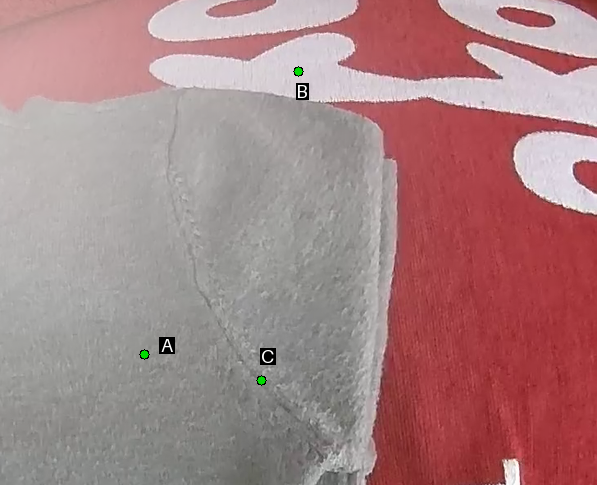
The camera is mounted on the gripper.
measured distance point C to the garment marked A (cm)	4.7
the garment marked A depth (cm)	18.6
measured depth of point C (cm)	18.3
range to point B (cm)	29.2
